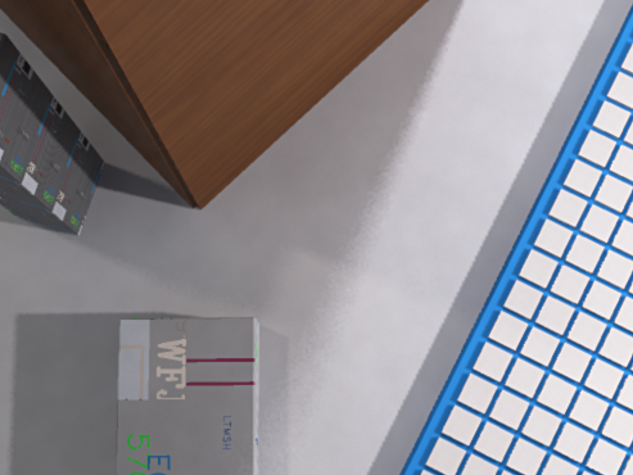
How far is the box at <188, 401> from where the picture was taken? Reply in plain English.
The box at <188, 401> sits about 63.0 cm away.

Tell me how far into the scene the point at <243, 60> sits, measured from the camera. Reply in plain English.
54.2 cm, roughly.

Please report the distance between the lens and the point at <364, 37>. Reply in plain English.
Somewhere near 66.0 cm.

